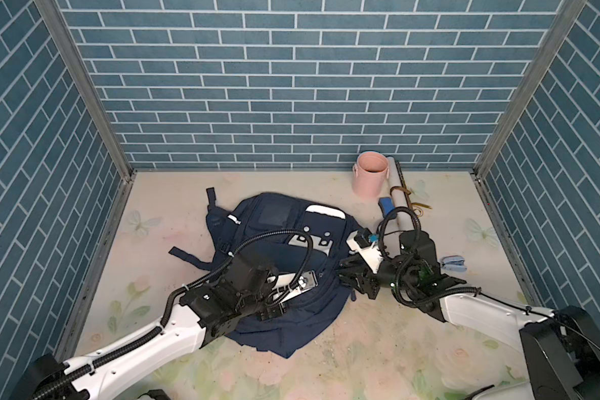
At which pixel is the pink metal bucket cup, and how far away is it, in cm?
(371, 171), 109.6 cm
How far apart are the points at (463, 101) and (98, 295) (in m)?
1.123
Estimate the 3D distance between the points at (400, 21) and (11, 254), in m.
0.999
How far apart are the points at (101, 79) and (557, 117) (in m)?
1.185
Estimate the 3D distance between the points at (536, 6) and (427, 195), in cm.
55.4
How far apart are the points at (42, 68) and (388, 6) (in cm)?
81.4
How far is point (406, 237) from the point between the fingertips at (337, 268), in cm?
19.5
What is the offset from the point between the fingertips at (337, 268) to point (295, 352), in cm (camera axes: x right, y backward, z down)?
-9.6, 0.6, 19.2
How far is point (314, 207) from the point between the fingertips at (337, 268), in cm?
25.9
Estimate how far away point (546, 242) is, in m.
0.967
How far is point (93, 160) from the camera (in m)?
1.076
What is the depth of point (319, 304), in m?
0.828
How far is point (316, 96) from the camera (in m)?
1.054
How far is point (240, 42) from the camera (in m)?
0.933
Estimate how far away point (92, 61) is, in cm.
97.3
